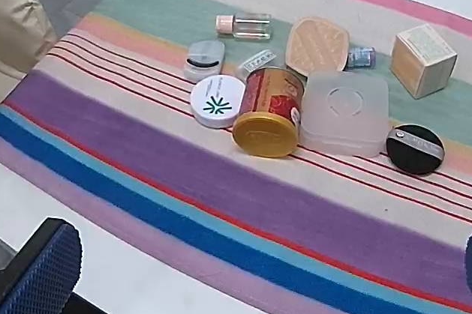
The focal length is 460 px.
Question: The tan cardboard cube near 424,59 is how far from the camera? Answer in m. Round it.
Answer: The depth is 0.42 m.

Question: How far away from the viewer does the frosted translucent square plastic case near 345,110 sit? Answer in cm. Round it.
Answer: Roughly 42 cm.

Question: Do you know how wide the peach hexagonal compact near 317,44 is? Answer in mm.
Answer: Somewhere near 63 mm.

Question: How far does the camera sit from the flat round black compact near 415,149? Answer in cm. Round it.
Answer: About 40 cm.

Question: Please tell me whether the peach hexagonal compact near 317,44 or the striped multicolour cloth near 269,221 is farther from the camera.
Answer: The peach hexagonal compact, I'd say.

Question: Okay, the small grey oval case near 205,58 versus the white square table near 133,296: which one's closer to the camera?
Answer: Should be the white square table.

